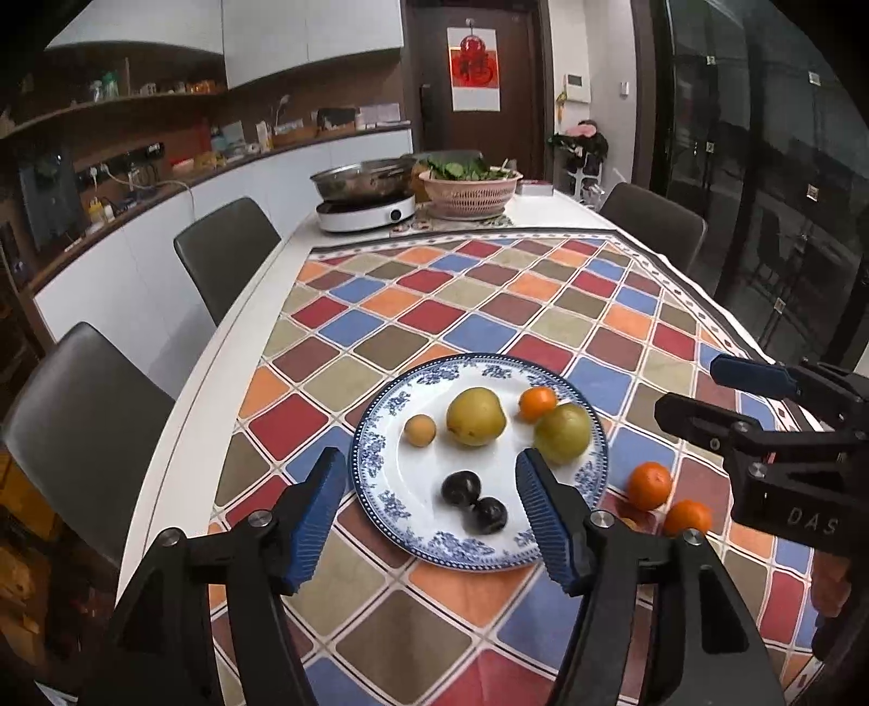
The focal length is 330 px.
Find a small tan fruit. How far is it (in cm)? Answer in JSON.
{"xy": [420, 430], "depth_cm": 27.7}
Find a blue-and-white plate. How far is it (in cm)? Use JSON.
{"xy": [374, 489], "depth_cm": 24.8}
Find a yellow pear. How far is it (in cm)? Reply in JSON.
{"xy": [476, 417], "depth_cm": 25.9}
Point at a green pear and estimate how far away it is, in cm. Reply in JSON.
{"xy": [562, 433], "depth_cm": 23.7}
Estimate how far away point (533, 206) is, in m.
0.854
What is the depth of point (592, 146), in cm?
156.7
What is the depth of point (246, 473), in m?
0.273
